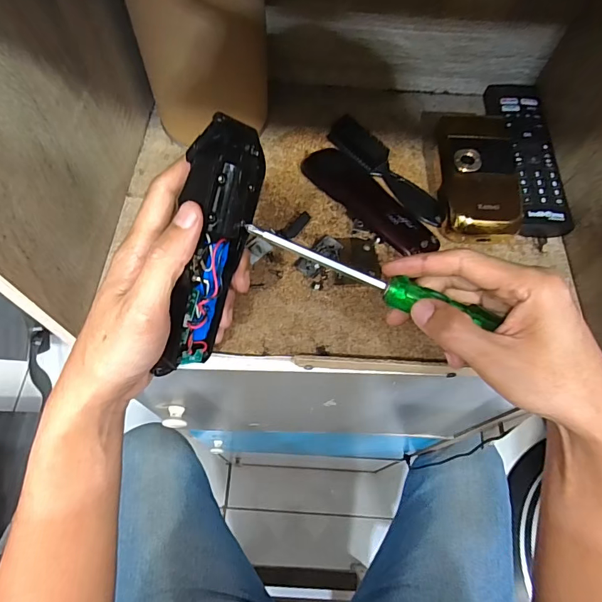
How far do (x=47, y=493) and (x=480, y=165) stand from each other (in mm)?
387

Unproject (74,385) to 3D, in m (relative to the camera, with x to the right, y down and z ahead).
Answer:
(-0.133, 0.050, 0.250)

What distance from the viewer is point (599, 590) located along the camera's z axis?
0.921 ft

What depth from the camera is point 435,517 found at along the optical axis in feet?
1.866

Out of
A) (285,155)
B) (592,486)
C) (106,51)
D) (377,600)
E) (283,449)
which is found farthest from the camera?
(283,449)

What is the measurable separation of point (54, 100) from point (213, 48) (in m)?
0.116

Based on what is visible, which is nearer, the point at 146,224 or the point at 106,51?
the point at 146,224

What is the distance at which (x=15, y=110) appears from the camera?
0.736ft

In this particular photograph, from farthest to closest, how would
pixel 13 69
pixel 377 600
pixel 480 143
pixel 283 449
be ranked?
1. pixel 283 449
2. pixel 377 600
3. pixel 480 143
4. pixel 13 69

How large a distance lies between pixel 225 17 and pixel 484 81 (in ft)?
0.896

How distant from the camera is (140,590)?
0.493 m

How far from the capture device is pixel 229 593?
50.5 centimetres

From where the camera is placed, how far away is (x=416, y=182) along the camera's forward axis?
1.273 ft

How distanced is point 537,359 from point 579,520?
13.1 centimetres

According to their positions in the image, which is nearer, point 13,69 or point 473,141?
point 13,69

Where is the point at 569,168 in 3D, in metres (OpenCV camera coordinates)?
(0.227, -0.112, 0.360)

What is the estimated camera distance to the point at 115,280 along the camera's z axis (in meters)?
0.247

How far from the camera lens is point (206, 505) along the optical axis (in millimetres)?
614

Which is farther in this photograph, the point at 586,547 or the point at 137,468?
the point at 137,468

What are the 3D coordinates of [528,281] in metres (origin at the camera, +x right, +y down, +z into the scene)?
(0.127, -0.011, 0.237)

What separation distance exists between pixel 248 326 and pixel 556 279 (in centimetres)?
20.3

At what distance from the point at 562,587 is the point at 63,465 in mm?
348

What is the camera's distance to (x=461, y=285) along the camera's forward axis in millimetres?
280
